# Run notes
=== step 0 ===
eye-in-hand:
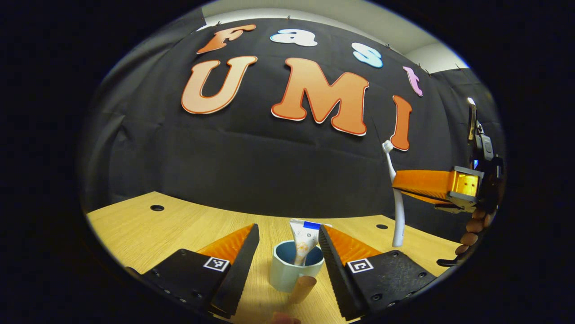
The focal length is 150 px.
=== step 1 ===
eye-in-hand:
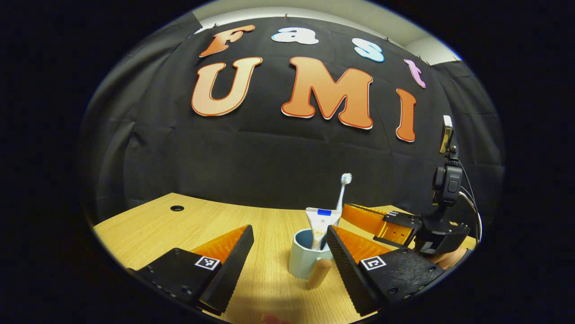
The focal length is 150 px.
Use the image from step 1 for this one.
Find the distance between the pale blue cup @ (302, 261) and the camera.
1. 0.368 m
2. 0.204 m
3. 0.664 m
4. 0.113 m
2.
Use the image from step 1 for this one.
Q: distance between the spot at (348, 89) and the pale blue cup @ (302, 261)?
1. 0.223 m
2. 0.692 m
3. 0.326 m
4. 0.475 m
2.
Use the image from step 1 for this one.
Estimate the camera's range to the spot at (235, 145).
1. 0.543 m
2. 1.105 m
1.
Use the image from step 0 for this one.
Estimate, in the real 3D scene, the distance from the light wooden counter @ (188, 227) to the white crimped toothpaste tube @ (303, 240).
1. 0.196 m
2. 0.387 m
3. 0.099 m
2.
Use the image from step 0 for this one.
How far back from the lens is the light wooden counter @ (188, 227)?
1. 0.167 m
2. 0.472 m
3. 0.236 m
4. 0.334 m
4.
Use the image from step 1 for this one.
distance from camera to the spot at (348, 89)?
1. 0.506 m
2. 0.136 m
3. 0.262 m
1.
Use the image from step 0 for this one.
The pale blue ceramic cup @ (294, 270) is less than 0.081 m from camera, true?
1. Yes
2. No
2.
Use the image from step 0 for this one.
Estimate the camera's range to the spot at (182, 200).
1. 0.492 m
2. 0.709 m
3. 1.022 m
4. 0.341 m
1.
